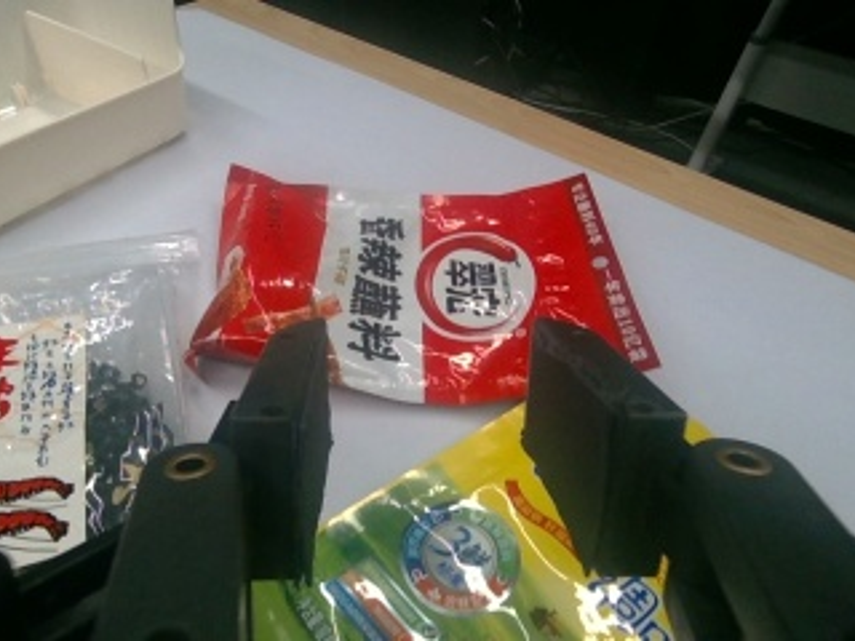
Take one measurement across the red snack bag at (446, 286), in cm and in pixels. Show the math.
Real size ~ 20.0 cm
Edges: (219, 281), (628, 291)
Apparent size = sqrt((628 - 219)**2 + (291 - 281)**2) = 409 px
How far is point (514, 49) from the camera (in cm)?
183.6
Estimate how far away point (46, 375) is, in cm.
24.1
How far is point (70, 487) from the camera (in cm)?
20.3
